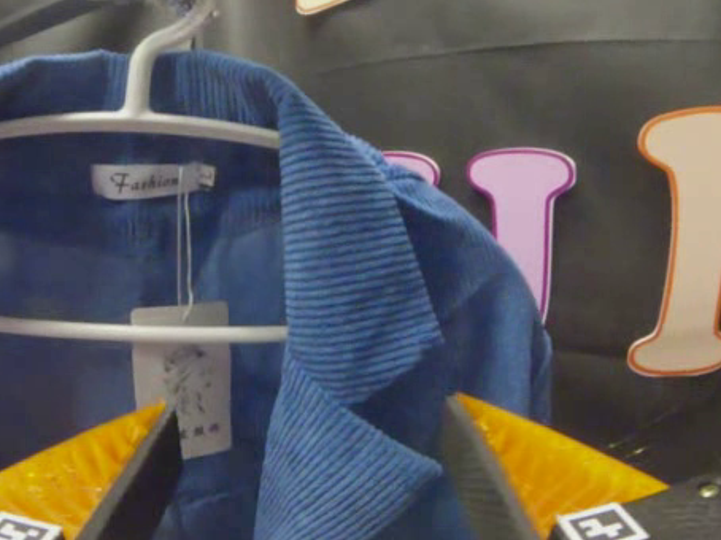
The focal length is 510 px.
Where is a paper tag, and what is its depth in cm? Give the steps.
Position in the image: (124, 181)
Opposite edges: (92, 181), (213, 181)
Apparent size = 213 − 92 = 121 px
True size ≈ 4.9 cm
Depth = focal length × true size / apparent size = 510 × 4.9 / 121 = 20.7 cm
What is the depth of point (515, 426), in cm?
11.8
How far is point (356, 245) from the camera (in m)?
0.17
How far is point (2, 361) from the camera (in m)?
0.16
